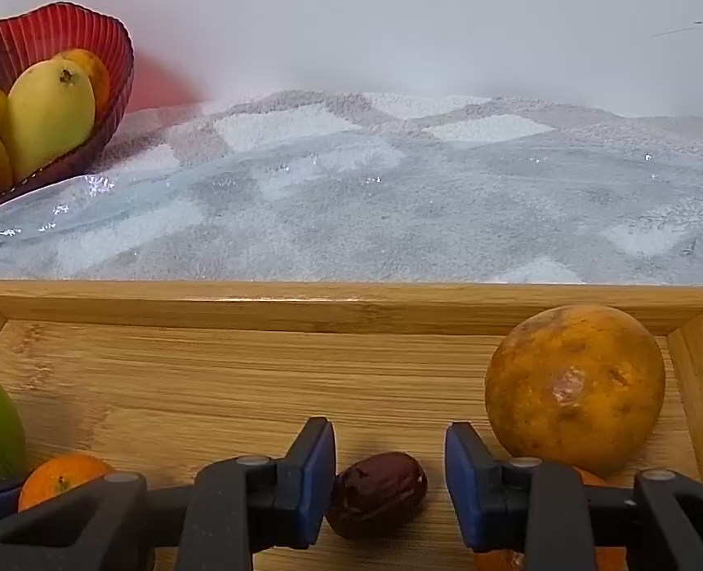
Q: distance point <50, 110> and point <61, 77>
In millimeters, please. A rough figure will do.
A: 24 mm.
Q: Camera-to-point <50, 110> range?
A. 198 mm
B. 374 mm
A: B
Q: In terms of depth, which comes first from the camera: point <187, 58> or point <200, 199>?
A. point <200, 199>
B. point <187, 58>
A: A
